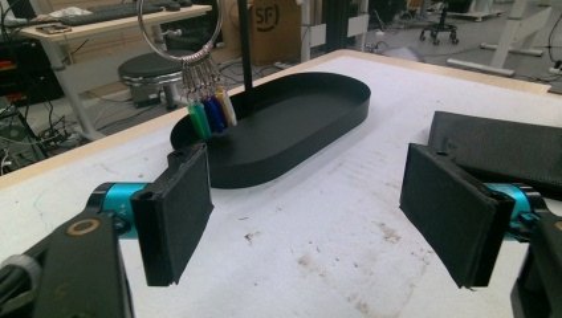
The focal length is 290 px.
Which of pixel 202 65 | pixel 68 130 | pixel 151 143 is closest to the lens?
pixel 202 65

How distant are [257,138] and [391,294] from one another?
0.770ft

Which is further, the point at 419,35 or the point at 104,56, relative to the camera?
the point at 419,35

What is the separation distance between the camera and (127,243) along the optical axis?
237 mm

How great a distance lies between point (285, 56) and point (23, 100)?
209.1 cm

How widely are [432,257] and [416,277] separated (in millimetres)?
24

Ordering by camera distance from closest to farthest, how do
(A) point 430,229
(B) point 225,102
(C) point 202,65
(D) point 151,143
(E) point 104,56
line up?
(A) point 430,229 → (C) point 202,65 → (B) point 225,102 → (D) point 151,143 → (E) point 104,56

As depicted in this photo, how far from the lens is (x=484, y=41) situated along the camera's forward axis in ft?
9.858

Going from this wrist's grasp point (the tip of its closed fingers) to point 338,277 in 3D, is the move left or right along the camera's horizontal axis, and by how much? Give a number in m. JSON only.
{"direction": "right", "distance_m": 0.031}

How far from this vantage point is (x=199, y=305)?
191 mm

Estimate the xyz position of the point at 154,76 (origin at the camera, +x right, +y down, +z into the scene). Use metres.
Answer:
(-0.444, -0.288, 1.012)

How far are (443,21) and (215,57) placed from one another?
8.213 ft

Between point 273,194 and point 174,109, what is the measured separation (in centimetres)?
107.4

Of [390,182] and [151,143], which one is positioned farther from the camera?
[151,143]

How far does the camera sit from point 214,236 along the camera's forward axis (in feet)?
0.784

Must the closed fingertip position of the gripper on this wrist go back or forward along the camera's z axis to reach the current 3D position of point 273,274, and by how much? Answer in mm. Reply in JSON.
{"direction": "forward", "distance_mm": 95}

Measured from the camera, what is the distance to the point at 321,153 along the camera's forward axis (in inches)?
13.19

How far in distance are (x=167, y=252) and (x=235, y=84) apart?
230.6 centimetres

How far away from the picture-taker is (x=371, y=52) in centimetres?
267.5

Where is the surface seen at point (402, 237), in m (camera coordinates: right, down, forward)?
(0.098, 0.065, 0.230)

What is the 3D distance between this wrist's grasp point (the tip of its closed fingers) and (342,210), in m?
0.158

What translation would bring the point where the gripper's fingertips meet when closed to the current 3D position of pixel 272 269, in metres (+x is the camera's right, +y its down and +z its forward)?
(-0.016, 0.076, 0.099)

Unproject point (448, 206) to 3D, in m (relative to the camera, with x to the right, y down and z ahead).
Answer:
(0.047, 0.014, 0.080)

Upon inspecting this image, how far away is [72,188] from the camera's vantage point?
301 mm

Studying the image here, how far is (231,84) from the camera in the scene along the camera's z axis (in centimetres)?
228.0

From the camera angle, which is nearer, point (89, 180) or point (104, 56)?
point (89, 180)

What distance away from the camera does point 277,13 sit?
96.98 inches
